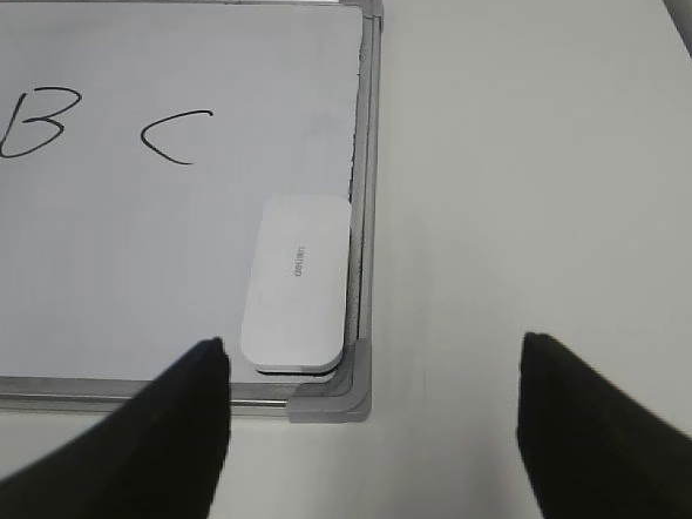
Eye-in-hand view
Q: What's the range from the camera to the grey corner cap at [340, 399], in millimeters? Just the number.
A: 330
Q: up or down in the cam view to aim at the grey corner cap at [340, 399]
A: down
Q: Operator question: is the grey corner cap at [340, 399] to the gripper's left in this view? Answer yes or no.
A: Yes.
